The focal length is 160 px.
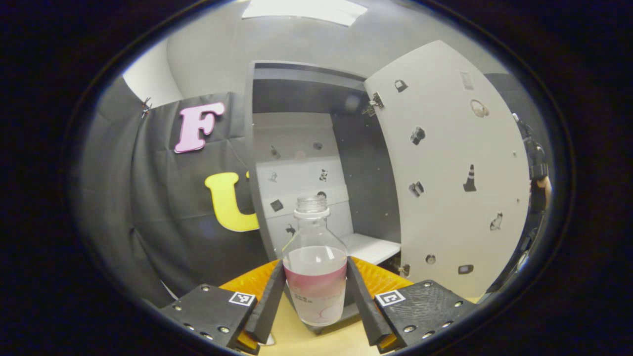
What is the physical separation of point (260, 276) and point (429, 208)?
40.3 centimetres

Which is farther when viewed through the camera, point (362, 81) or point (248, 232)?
point (248, 232)

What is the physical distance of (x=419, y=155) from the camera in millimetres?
334

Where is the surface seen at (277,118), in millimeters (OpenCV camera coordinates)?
(-167, -307, 630)

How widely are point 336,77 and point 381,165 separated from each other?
0.363m

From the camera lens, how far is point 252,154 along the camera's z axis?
0.884 ft

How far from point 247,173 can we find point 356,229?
58.8 cm

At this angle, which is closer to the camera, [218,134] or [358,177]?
[358,177]

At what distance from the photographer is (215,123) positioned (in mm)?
708

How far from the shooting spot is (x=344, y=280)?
12.3 centimetres

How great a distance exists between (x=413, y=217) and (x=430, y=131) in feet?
0.869

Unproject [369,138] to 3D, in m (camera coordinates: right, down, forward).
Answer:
(0.185, -0.168, 0.509)

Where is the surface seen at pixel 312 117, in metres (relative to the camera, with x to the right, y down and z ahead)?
(-0.015, -0.339, 0.691)

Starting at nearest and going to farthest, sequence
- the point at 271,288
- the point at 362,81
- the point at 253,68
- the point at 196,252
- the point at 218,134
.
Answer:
the point at 271,288 → the point at 253,68 → the point at 362,81 → the point at 196,252 → the point at 218,134

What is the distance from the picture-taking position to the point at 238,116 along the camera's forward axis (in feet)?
2.540

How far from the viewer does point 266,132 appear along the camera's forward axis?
1.986 ft

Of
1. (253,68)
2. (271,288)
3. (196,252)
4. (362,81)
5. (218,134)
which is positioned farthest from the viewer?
(218,134)

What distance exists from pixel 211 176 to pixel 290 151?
1.361 ft

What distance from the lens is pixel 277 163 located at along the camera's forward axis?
603mm

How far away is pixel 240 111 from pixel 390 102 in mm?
814

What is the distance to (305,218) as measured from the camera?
12.6 cm

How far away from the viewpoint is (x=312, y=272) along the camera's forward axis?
0.358ft
